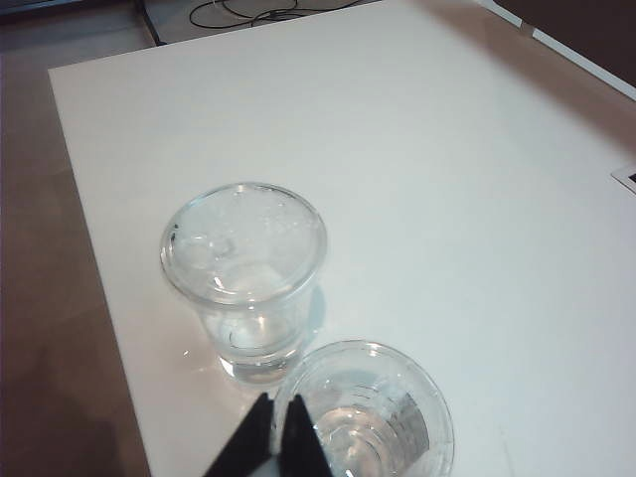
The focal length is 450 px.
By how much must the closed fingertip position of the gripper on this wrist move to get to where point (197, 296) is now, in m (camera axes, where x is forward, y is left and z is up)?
(0.146, 0.059, 0.005)

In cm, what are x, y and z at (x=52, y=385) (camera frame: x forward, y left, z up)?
(100.0, 59.8, -32.6)

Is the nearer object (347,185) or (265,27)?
(347,185)

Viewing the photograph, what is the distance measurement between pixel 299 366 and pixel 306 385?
1.1 cm

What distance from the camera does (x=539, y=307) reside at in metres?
0.405

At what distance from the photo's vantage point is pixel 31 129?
1603 mm

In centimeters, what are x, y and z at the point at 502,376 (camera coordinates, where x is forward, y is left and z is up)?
(36.3, -14.3, -11.1)

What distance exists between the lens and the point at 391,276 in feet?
1.390

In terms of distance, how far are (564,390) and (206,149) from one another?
43.7 cm

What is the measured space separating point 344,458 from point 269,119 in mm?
442

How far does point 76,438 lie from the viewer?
3.044ft

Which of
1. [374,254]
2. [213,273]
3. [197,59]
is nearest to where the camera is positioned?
[213,273]

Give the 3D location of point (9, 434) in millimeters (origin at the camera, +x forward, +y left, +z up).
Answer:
(931, 651, -410)

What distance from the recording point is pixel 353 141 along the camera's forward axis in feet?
1.808

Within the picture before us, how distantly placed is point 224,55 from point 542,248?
51.7 cm

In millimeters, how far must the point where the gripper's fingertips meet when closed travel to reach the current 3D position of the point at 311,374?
161

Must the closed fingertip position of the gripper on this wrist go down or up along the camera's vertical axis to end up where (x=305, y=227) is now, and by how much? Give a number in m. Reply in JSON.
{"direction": "up", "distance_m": 0.043}

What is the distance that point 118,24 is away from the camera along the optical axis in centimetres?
216.9

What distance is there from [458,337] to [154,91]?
1.637ft

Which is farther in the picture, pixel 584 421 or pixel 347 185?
pixel 347 185

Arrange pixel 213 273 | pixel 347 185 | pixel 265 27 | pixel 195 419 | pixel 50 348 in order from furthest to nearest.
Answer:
pixel 50 348 → pixel 265 27 → pixel 347 185 → pixel 195 419 → pixel 213 273

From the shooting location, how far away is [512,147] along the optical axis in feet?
1.802

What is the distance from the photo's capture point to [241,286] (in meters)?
0.245

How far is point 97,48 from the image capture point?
79.33 inches

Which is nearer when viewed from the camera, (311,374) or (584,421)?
(311,374)

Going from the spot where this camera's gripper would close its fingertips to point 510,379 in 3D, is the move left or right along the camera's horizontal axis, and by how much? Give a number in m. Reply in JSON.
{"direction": "right", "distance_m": 0.158}

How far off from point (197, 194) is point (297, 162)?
11.9cm
